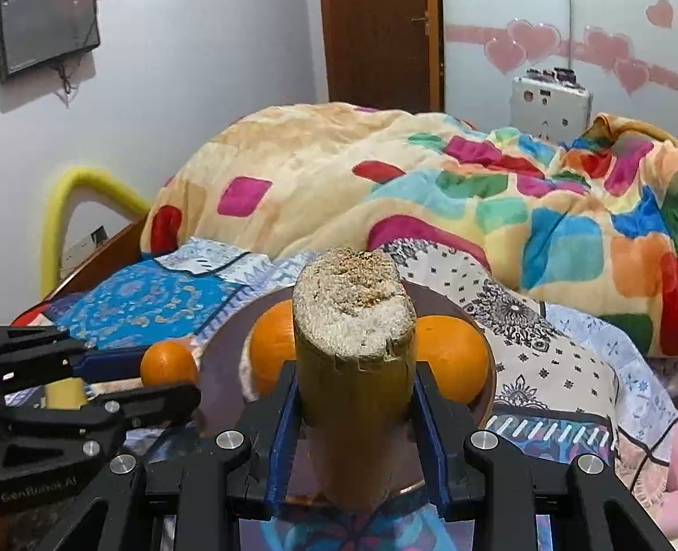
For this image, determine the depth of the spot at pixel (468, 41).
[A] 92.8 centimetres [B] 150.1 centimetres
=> B
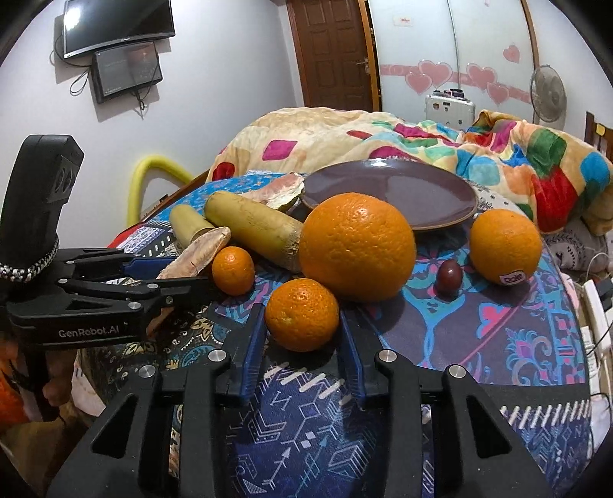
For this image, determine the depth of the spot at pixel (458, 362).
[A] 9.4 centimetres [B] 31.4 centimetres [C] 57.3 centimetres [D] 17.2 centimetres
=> A
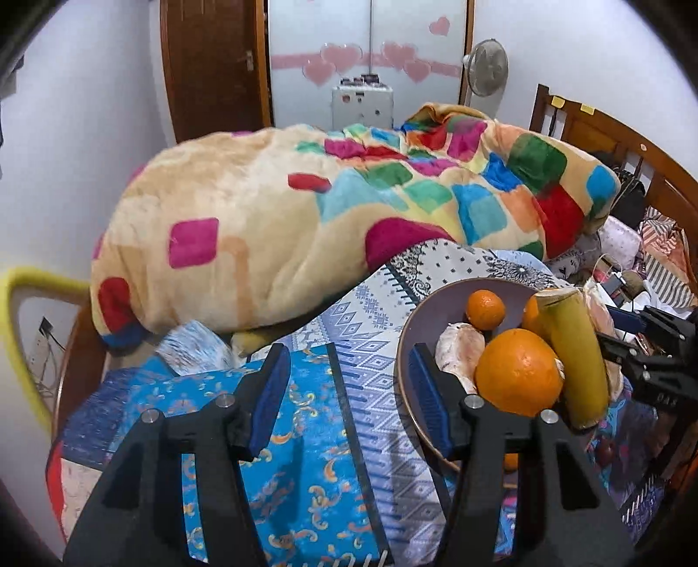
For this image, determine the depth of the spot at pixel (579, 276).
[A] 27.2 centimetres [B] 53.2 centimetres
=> B
